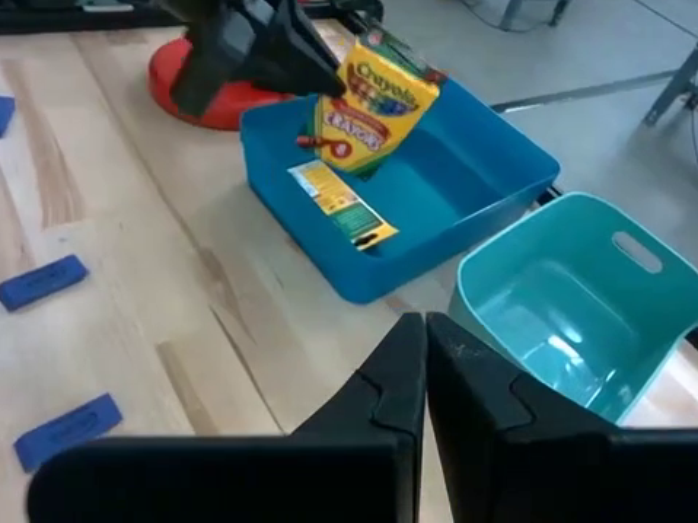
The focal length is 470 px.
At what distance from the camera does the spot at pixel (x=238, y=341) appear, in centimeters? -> 33.7 centimeters
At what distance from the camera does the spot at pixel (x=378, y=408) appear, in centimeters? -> 6.4 centimeters
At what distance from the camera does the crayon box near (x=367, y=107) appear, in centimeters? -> 35.8 centimeters
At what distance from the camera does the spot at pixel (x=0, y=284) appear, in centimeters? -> 32.4 centimeters
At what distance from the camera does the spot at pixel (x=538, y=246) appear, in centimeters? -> 42.3 centimeters
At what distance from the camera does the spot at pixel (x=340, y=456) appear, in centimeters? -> 3.5 centimeters
